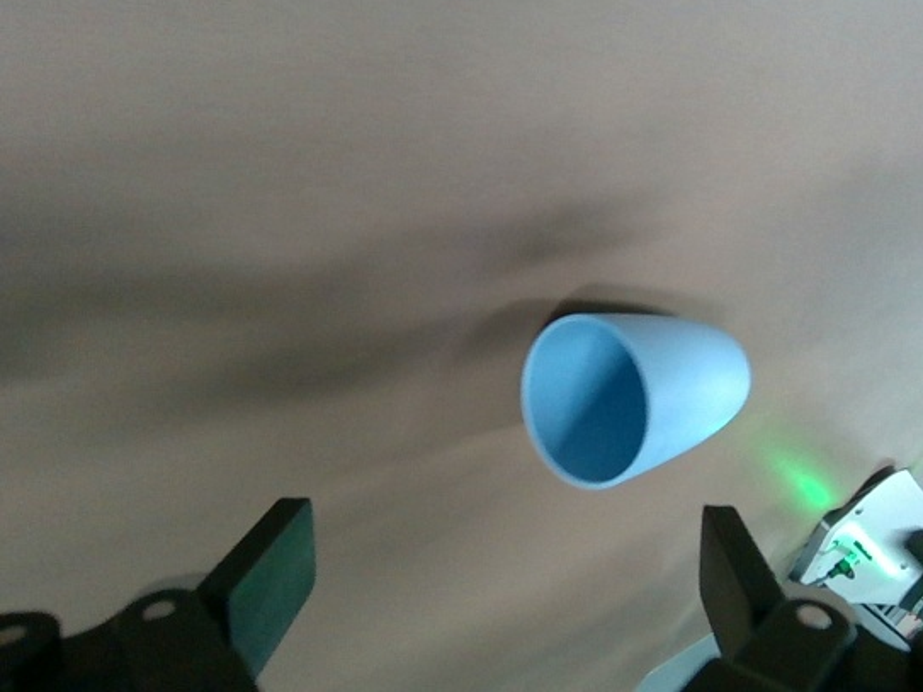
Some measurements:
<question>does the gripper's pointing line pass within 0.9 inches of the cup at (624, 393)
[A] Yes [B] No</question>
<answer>B</answer>
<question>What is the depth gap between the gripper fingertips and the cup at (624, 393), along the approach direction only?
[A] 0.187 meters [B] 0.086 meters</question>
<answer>A</answer>
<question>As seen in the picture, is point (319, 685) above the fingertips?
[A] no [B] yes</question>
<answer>A</answer>
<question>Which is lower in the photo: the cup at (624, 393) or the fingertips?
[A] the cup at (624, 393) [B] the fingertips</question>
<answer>B</answer>
